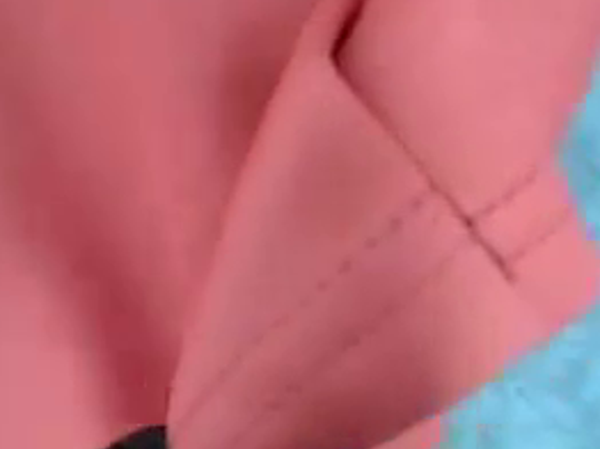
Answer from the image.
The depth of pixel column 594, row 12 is 11.8 cm.
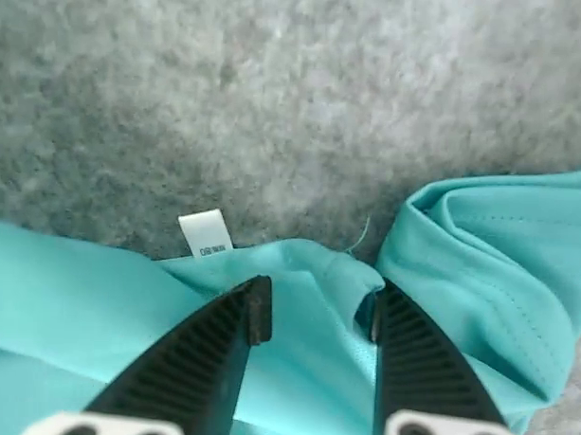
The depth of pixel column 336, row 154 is 11.8 cm.
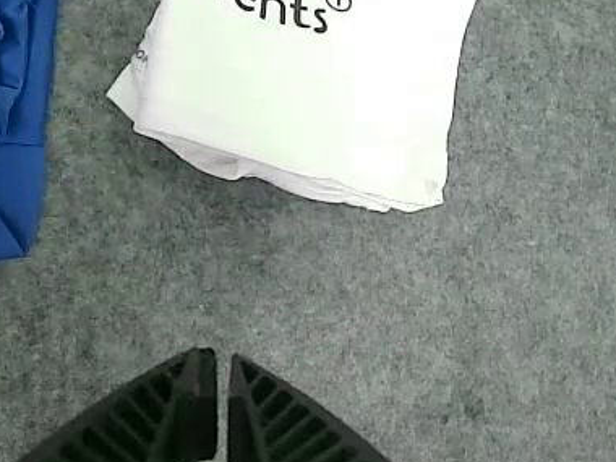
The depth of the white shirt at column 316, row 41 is 31.0 cm.
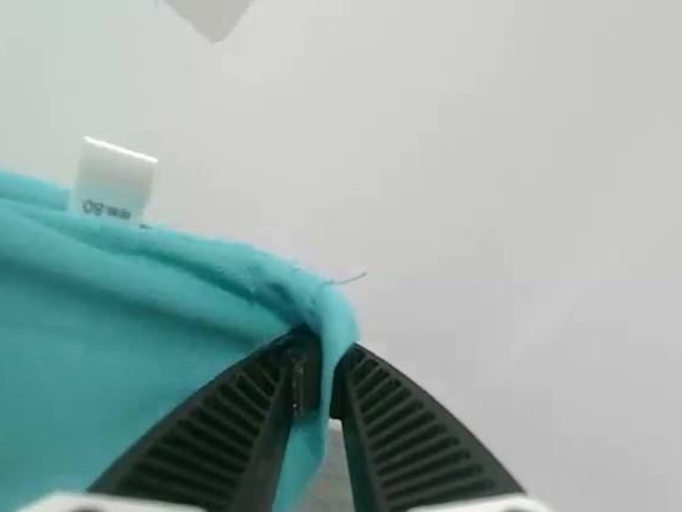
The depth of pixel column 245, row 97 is 48.7 cm.
